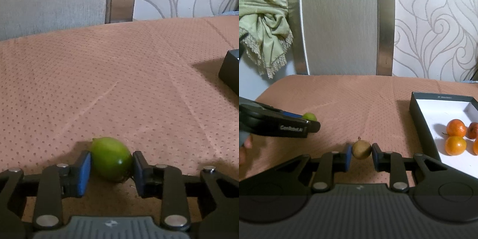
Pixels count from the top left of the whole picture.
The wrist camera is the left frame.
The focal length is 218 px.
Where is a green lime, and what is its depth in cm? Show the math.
Pixel: (111, 159)
Edges: (108, 137), (114, 182)
Size in pixels = sqrt((114 - 108)^2 + (182 - 137)^2) = 45 px
Actual size: about 3.2 cm
Depth = focal length * actual size / size in pixels = 218 * 3.2 / 45 = 15.5 cm
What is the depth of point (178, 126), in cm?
20.8
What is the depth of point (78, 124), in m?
0.20
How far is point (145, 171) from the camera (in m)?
0.11
